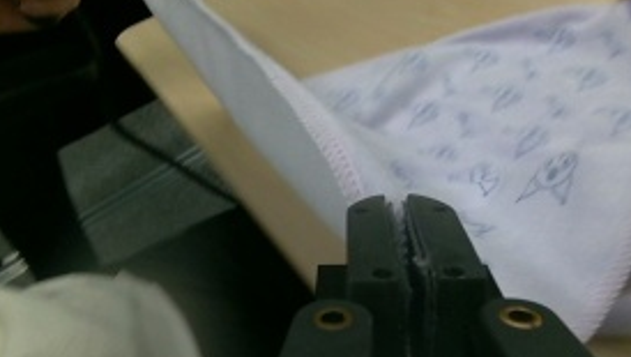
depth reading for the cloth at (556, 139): 30.9 centimetres
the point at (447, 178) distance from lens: 30.8 centimetres
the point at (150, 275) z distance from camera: 41.0 centimetres
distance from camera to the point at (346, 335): 6.6 centimetres
